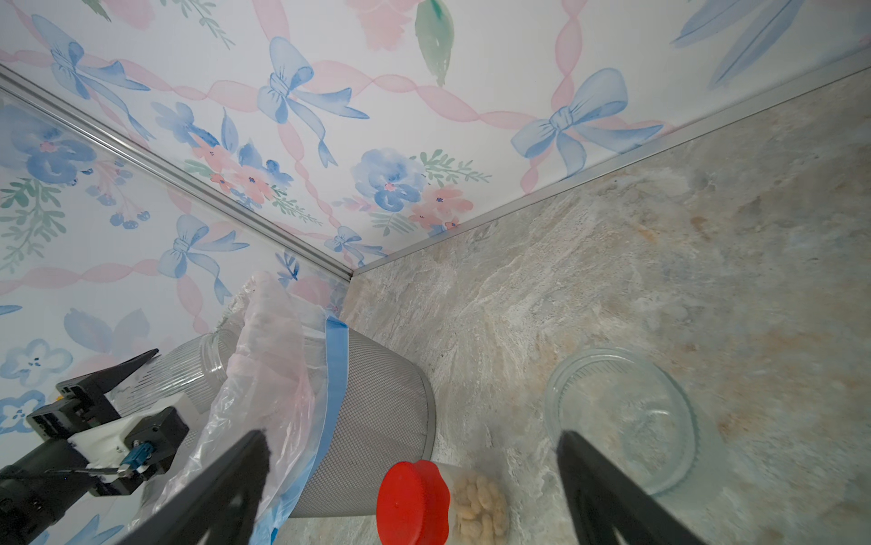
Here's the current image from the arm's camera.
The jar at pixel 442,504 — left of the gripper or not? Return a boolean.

false

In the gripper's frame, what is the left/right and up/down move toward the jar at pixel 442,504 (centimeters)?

2.2 centimeters right, then 19.6 centimeters down

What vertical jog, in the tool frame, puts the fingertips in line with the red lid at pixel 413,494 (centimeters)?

19.1 centimeters down

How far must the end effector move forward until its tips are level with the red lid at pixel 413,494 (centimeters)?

9.4 centimeters

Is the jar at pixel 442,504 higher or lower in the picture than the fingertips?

lower

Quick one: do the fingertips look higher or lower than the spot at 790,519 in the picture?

higher

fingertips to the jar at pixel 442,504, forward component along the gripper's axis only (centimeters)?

9.0 centimeters

